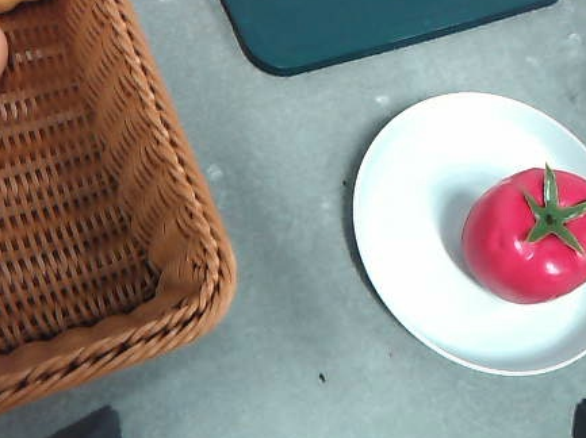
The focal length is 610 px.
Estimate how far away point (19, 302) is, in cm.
31.2
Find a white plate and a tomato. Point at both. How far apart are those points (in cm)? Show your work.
White plate: at (452, 143), depth ≈ 40.8 cm
Tomato: at (539, 230), depth ≈ 33.1 cm
Difference in the image plane ≈ 7.1 cm
Depth difference = 40.8 - 33.1 = 7.7 cm
Straight-line distance = √(difference in the image plane² + depth difference²) = √(7.1² + 7.7²) = 10.5 cm
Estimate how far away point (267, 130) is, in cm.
38.4
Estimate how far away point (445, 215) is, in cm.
39.1
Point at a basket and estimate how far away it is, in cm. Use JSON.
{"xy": [71, 258], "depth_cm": 32.5}
